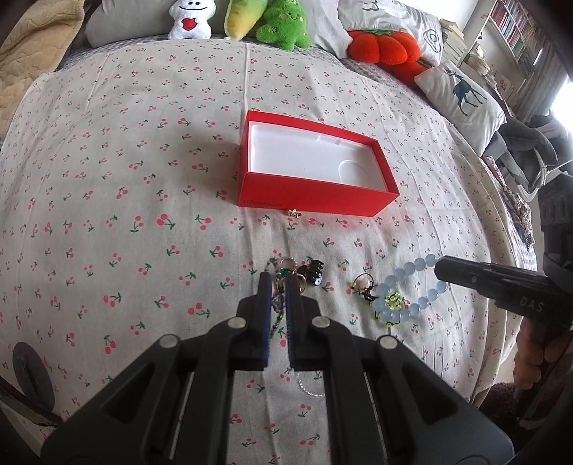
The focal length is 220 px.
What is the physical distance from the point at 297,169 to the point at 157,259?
163 mm

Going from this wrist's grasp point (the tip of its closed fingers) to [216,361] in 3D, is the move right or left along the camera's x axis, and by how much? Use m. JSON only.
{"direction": "left", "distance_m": 0.019}

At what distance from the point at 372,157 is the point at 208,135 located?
0.704ft

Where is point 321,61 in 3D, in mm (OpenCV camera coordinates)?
(106, -390, 410)

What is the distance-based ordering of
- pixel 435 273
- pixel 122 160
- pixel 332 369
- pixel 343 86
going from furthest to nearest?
pixel 343 86 > pixel 122 160 > pixel 435 273 > pixel 332 369

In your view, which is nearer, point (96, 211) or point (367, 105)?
point (96, 211)

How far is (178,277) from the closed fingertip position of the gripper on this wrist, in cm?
9.3

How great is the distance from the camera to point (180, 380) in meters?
0.056

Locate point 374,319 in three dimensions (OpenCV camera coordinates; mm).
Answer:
(103, 100, 200)

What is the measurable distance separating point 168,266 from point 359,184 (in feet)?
0.729

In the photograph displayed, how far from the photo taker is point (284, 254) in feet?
0.701

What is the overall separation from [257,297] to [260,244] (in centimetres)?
11.5

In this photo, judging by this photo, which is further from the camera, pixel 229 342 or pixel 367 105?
pixel 367 105

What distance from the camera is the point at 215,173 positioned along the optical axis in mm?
231

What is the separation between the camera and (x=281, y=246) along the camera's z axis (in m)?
0.216

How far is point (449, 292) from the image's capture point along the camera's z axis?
0.244m

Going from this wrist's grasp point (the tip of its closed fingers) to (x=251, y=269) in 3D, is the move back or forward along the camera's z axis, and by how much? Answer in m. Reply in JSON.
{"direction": "forward", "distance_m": 0.064}

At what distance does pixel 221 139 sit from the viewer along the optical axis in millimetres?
255

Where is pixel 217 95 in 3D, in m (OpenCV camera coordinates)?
(-0.096, -0.210, 0.302)

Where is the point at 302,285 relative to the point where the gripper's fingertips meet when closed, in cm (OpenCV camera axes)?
(2.4, 2.1, 6.7)

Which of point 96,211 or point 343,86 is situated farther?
point 343,86

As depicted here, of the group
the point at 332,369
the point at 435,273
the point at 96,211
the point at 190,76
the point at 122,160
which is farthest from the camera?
the point at 190,76

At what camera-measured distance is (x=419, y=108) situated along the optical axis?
451 millimetres

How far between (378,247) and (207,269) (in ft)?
0.633

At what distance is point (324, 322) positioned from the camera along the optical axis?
78 mm

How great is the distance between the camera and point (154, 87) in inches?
10.60

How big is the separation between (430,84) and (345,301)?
0.875 meters
